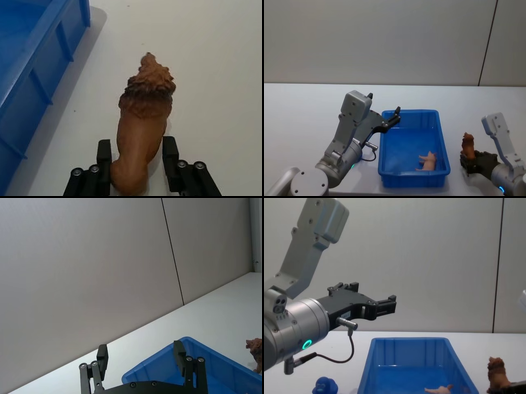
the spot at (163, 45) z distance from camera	25.4 cm
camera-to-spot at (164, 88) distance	16.0 cm
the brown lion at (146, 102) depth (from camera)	16.1 cm
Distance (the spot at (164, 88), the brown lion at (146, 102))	1.5 cm
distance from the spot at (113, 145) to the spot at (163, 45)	11.6 cm
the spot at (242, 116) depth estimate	21.6 cm
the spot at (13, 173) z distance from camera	18.1 cm
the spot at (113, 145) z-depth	19.8 cm
